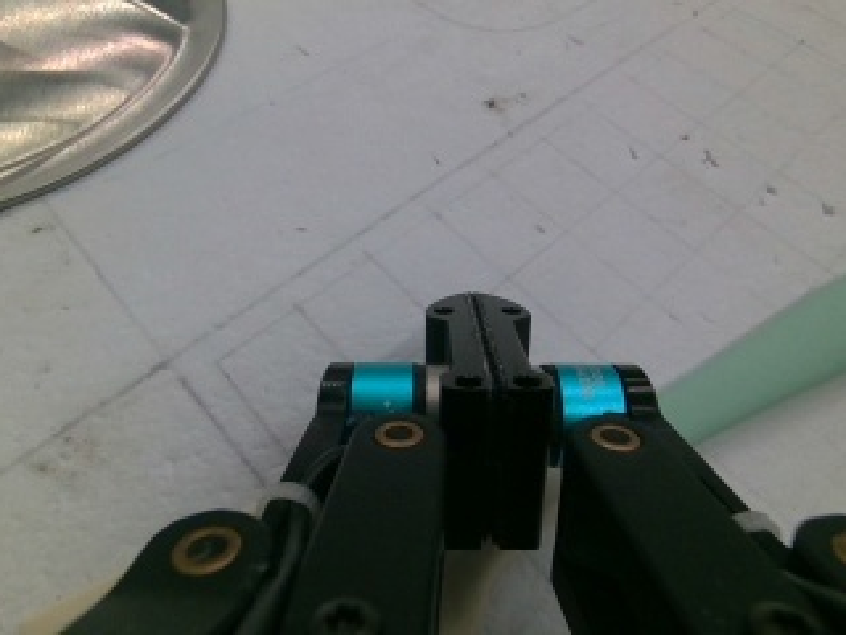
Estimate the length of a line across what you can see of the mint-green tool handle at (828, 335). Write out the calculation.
Real size ≈ 1.9 cm
Edge pixels: (807, 293), (845, 369)
Apparent size = sqrt((845 - 807)^2 + (369 - 293)^2) = 85 px
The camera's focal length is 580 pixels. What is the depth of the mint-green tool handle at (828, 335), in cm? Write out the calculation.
Depth = focal length * real size / apparent size = 580 * 1.9 / 85 = 13.0 cm
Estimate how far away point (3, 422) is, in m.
0.104
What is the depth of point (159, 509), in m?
0.098
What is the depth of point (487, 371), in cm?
7.6
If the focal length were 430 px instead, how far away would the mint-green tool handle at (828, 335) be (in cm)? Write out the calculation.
Depth = focal length * real size / apparent size = 430 * 1.9 / 85 = 9.6 cm
